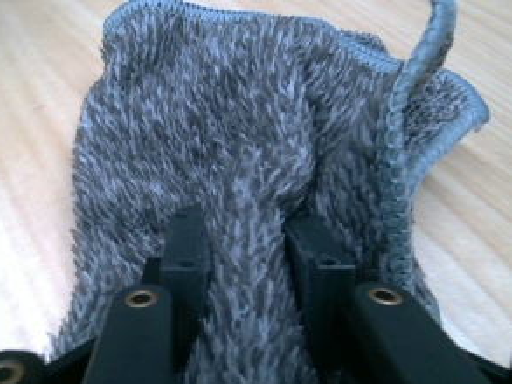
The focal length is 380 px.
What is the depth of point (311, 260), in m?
0.073
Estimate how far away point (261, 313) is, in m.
0.073
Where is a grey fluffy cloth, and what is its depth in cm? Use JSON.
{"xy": [257, 117], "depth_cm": 10.3}
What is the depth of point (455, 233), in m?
0.121
